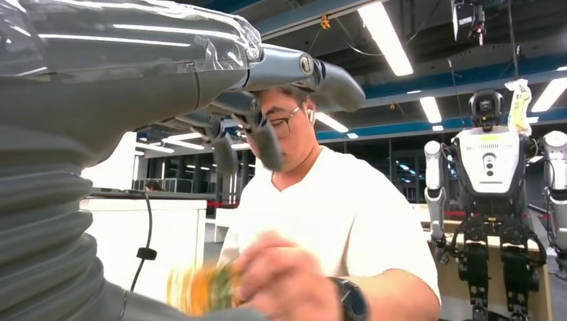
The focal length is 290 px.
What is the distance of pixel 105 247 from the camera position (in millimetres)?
390

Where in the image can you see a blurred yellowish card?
(200,288)

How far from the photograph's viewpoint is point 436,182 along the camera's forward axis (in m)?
1.714

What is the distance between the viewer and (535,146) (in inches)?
58.17

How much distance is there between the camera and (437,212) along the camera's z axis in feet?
5.629
